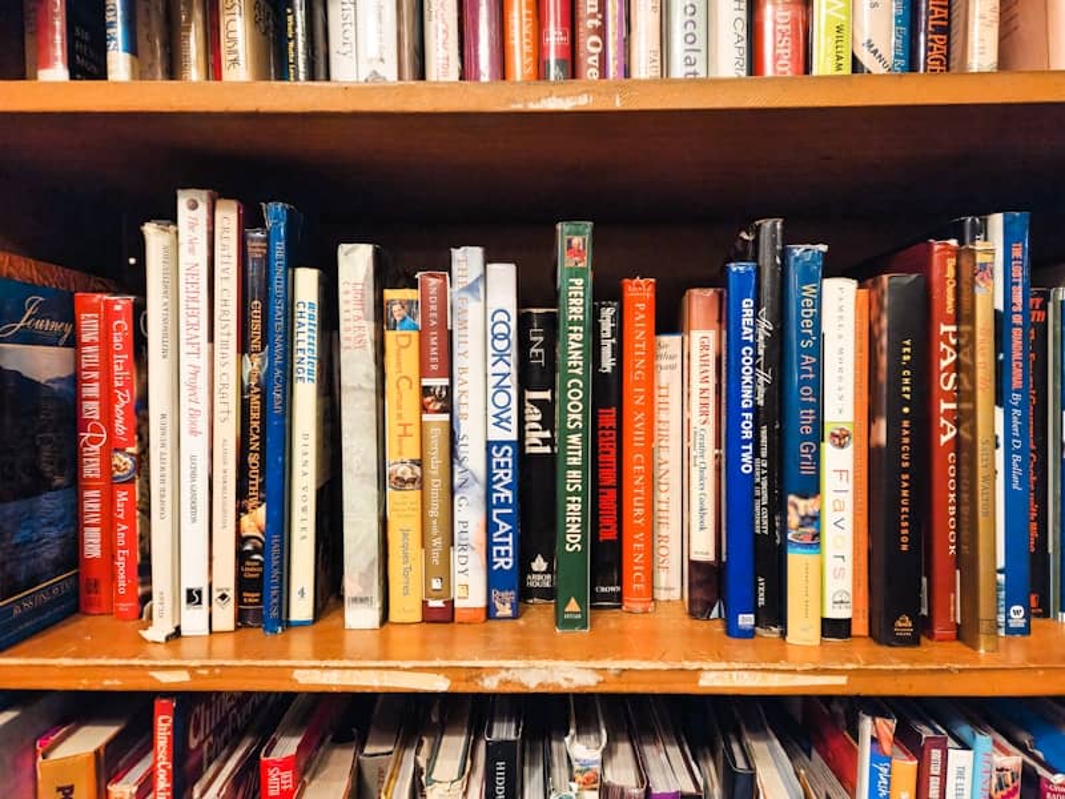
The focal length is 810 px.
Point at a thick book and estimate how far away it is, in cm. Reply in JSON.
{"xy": [1011, 420], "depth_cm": 52.4}
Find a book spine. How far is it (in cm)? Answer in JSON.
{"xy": [278, 406], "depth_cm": 53.0}
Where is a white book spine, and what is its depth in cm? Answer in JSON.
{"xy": [193, 405], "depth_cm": 52.5}
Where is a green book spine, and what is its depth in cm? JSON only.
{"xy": [571, 426], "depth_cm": 53.1}
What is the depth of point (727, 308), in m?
0.530
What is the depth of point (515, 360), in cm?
54.2
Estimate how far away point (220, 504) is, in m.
0.530
